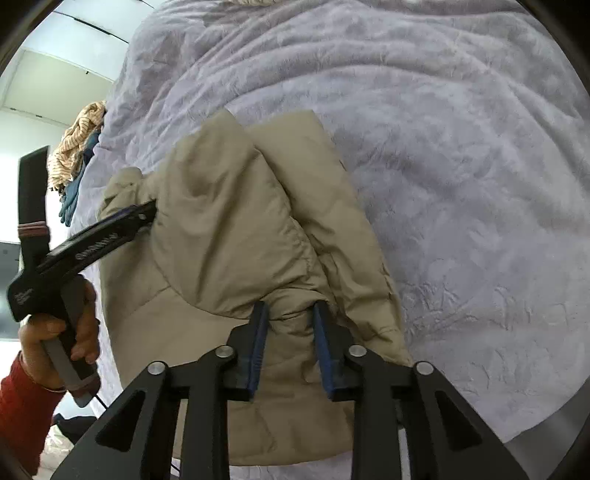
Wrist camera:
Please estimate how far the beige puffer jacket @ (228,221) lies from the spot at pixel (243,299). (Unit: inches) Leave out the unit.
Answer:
1.7
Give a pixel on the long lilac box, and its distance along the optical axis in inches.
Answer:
Can't see any long lilac box
